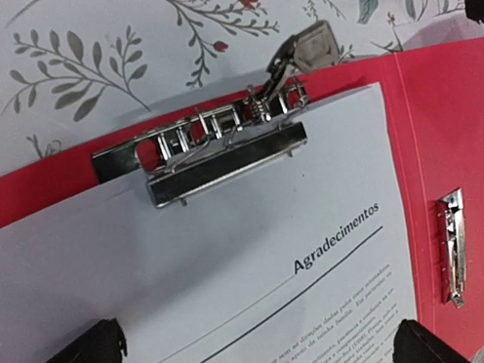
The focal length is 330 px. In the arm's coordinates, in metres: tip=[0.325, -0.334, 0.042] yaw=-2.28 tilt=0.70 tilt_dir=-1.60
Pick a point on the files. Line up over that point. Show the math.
Files: at (268, 266)
Going straight down, the gripper lands at: (208, 304)
Error right in the image ≈ 0.027 m
Error up in the image ≈ 0.011 m
Image right, in the arm's axes = (cos(yaw), sin(yaw)) = (cos(-2.28), sin(-2.28)) = (-0.651, -0.759)
Image up, in the arm's axes = (-sin(yaw), cos(yaw)) = (0.759, -0.651)
Move = error right * image right + error up * image up = 0.027 * (-0.651, -0.759) + 0.011 * (0.759, -0.651) = (-0.009, -0.028) m
Goal = tip + move = (0.325, -0.334) + (-0.009, -0.028) = (0.316, -0.362) m
Distance to move = sqrt((-0.009)^2 + (-0.028)^2) = 0.029 m
Already lined up (within 0.02 m)? 0.029 >= 0.02, so no
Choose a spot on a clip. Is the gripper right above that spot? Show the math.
Clip: at (211, 144)
Going straight down, the gripper lands at: (208, 304)
Error right in the image ≈ 0.002 m
Error up in the image ≈ 0.062 m
Image right, in the arm's axes = (cos(yaw), sin(yaw)) = (cos(-2.28), sin(-2.28)) = (-0.651, -0.759)
Image up, in the arm's axes = (-sin(yaw), cos(yaw)) = (0.759, -0.651)
Move = error right * image right + error up * image up = 0.002 * (-0.651, -0.759) + 0.062 * (0.759, -0.651) = (0.046, -0.042) m
Goal = tip + move = (0.325, -0.334) + (0.046, -0.042) = (0.371, -0.376) m
Distance to move = sqrt(0.046^2 + (-0.042)^2) = 0.062 m
Lined up (within 0.02 m)? 0.062 >= 0.02, so no
